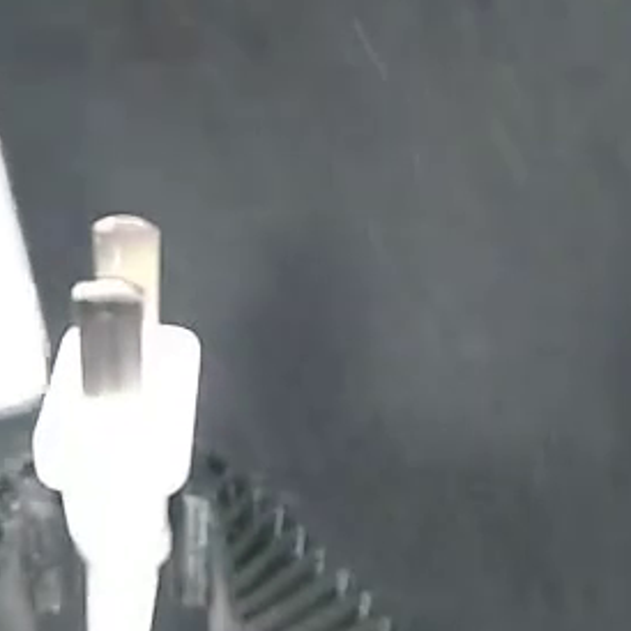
The metal prong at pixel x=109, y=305 is the target; the vertical direction the white plug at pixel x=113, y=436 needs to travel in the image is up.
the way the metal prong has to move sideways to be horizontally centred in the shot: right.
